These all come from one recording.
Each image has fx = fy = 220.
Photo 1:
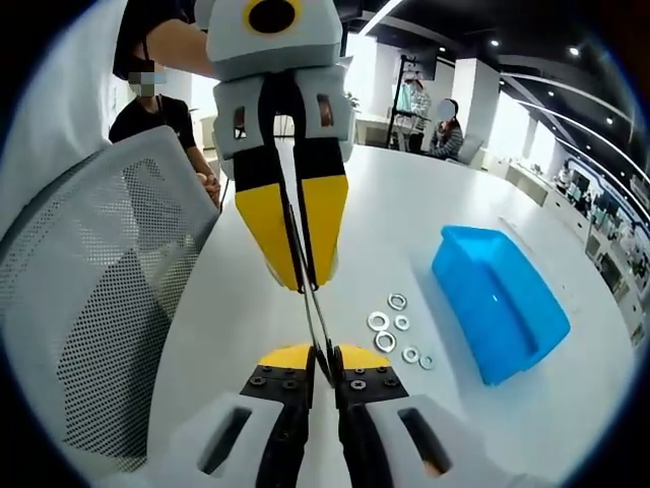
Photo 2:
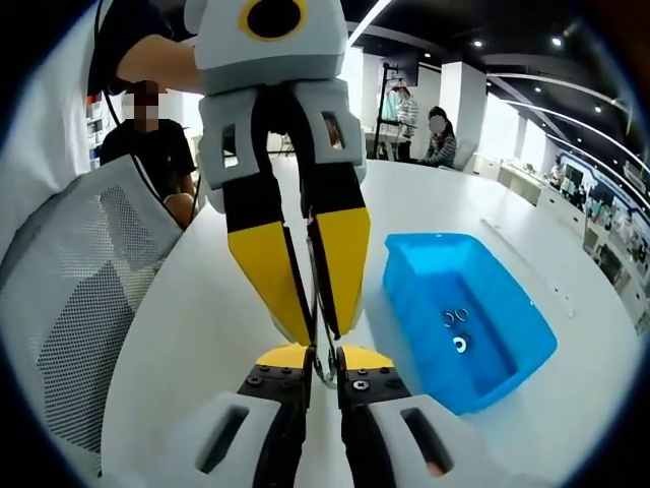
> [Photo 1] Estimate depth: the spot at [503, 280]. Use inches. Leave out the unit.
8.2
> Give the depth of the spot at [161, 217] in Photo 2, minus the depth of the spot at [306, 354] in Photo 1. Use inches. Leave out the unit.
6.1
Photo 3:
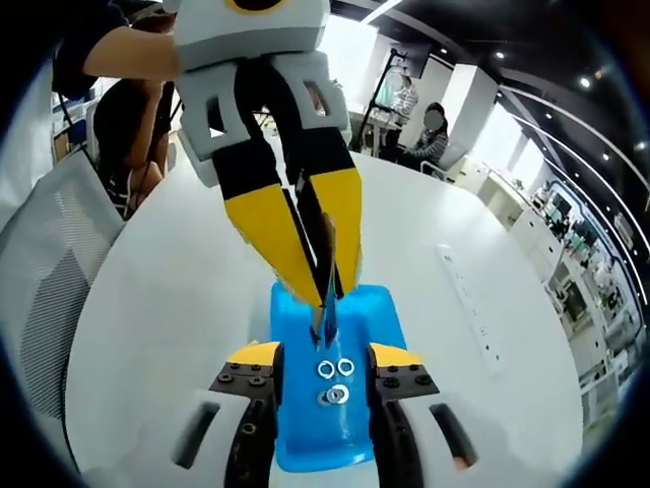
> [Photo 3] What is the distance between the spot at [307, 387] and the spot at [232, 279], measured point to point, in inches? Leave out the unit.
5.9
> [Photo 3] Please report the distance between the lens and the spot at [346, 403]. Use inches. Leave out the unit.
6.7
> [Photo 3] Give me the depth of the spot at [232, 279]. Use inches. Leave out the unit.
9.4
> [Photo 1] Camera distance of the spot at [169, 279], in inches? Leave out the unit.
7.2
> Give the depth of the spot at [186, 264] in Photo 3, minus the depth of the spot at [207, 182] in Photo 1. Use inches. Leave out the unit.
-17.6
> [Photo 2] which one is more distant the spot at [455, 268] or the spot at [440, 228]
spot at [440, 228]
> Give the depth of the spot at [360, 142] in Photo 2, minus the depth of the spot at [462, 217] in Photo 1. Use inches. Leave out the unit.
-10.1
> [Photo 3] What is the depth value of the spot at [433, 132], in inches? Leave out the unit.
66.1
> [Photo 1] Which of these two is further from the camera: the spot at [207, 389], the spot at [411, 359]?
spot at [411, 359]
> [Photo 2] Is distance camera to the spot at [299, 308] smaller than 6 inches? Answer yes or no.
Yes.
